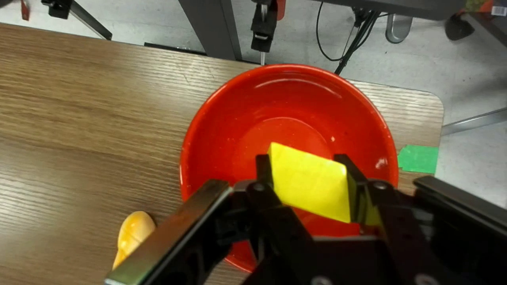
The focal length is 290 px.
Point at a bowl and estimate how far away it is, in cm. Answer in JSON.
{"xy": [287, 104], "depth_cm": 26.5}
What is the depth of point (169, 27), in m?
1.024
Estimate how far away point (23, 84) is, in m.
0.290
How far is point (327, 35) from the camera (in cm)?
97.5
